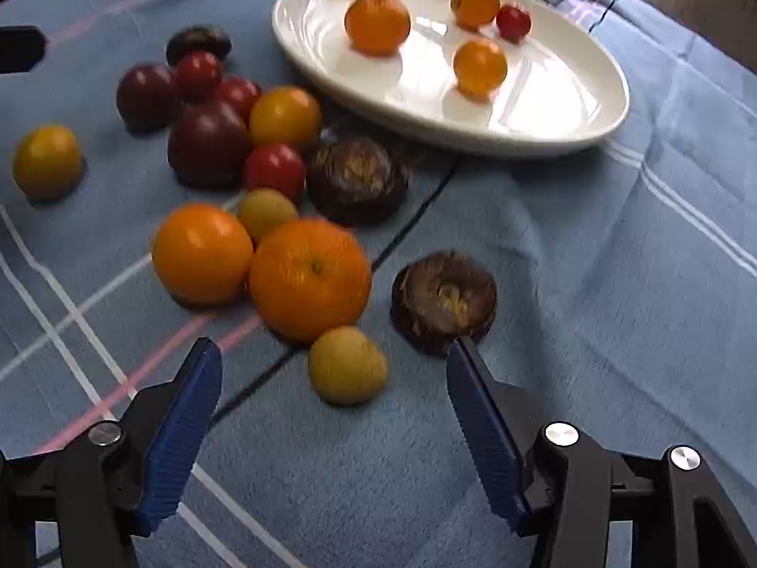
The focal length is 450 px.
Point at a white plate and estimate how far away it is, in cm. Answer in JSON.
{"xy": [563, 97], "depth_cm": 28.2}
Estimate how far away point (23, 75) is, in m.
0.273
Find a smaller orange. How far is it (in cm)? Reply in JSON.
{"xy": [376, 20], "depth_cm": 27.1}
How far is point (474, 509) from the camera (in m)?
0.127
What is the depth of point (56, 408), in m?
0.135
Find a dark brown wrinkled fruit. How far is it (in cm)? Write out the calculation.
Location: (441, 299)
Opposite edges: (394, 324), (493, 280)
Apparent span = √((493 - 394)² + (324 - 280)²) = 108 px
Physical span ≈ 4.2 cm
Distance from the camera = focal length × physical span / apparent span = 450 × 4.2 / 108 = 17.5 cm
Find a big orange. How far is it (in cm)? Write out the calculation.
Location: (311, 273)
Opposite edges: (252, 301), (365, 254)
Apparent span = √((365 - 252)² + (301 - 254)²) = 122 px
Physical span ≈ 4.3 cm
Distance from the camera = focal length × physical span / apparent span = 450 × 4.3 / 122 = 15.9 cm
